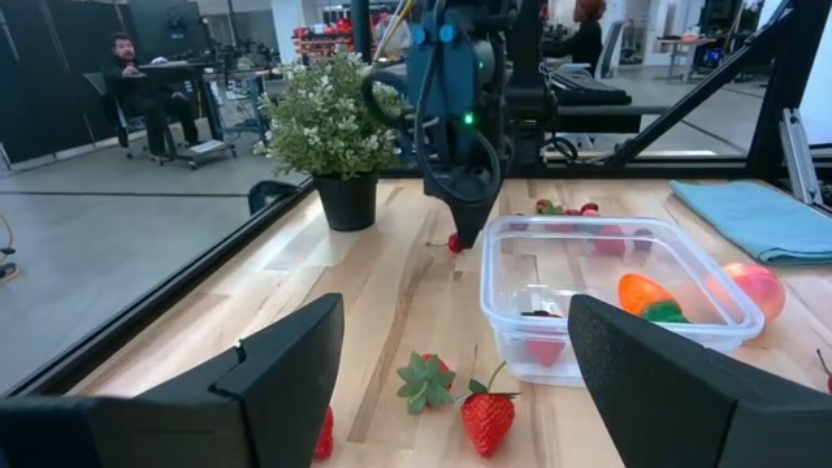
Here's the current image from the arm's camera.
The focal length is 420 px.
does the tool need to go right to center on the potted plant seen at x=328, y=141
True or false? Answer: false
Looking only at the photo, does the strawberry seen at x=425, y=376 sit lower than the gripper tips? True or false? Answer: true
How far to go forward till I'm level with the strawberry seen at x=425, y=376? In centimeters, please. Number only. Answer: 14.0
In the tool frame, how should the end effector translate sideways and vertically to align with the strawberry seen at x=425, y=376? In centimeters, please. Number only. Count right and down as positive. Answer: -0.7, 13.0
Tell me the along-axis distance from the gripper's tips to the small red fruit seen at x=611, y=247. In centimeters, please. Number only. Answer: 27.4
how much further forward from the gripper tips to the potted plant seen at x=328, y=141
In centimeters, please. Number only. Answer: 38.2
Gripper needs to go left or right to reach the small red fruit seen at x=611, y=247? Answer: right
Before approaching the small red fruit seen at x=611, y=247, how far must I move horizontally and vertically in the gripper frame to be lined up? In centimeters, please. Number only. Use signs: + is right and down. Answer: 17.0, 8.8
